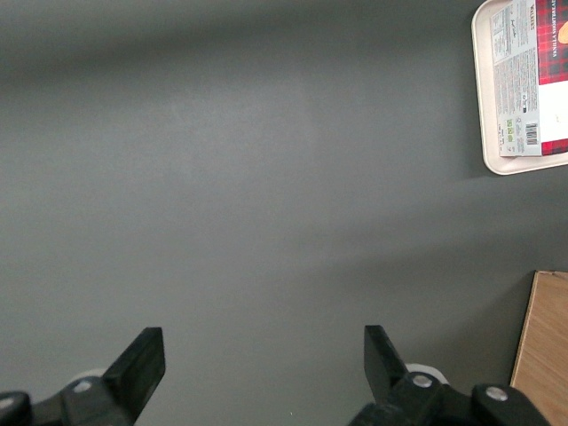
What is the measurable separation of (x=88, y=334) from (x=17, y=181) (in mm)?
287

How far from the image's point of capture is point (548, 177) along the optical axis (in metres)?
0.524

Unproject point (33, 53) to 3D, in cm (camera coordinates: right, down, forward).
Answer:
(-38.9, -25.2, 52.7)

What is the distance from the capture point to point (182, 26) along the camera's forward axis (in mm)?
512

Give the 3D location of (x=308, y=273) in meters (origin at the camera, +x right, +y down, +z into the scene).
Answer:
(0.037, 0.094, 0.574)

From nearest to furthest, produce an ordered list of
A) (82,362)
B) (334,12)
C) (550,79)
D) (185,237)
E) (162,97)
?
(550,79) < (334,12) < (162,97) < (185,237) < (82,362)

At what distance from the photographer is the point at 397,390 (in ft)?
0.305

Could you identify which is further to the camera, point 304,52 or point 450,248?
point 450,248

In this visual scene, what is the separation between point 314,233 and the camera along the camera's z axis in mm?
561

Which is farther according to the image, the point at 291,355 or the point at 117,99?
the point at 291,355

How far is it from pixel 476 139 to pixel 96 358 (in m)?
0.746

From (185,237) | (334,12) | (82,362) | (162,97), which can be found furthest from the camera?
(82,362)

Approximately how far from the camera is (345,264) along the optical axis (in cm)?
56.9

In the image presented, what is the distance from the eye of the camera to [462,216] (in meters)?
0.543

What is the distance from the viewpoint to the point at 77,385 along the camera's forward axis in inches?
3.88

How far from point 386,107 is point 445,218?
19.8 cm

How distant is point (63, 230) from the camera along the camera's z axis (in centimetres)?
57.7

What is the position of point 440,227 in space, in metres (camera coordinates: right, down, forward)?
(0.246, 0.016, 0.548)

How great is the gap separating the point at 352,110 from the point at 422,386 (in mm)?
484

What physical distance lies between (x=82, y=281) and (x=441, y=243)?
0.609 meters

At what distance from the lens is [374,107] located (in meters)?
0.523

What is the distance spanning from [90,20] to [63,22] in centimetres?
4.1

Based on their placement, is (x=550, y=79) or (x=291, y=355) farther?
(x=291, y=355)
